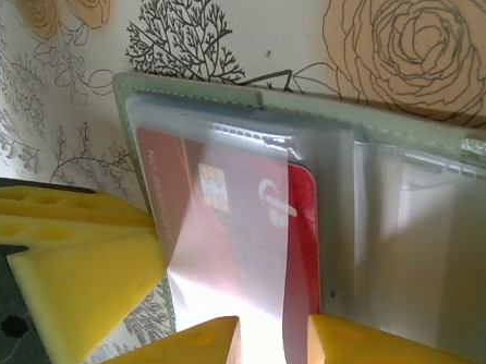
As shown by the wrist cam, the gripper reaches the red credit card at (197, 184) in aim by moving up.
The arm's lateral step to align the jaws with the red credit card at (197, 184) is 0.02 m to the left.
